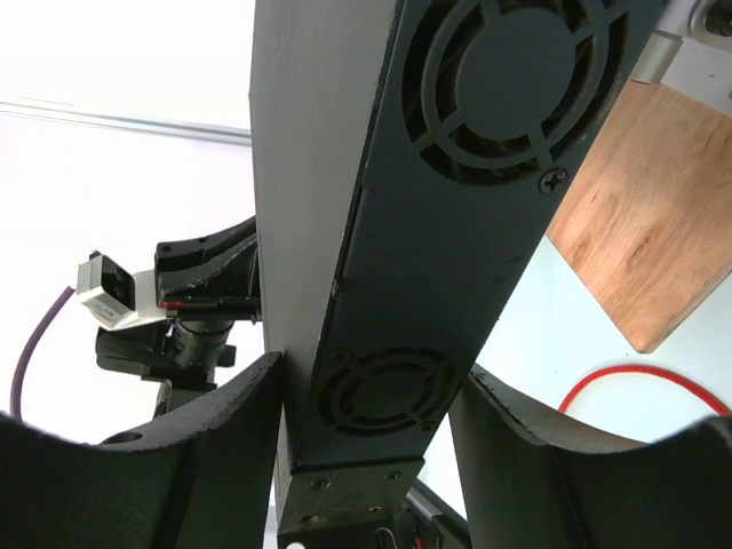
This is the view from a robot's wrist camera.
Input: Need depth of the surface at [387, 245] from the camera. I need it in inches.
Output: 3.4
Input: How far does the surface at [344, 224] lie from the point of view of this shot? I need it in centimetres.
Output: 8.2
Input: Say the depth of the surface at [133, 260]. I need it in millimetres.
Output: 946
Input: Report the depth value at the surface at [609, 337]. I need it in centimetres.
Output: 39.3
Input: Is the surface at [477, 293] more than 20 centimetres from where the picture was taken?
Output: Nope.
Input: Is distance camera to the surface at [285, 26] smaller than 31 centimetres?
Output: Yep.
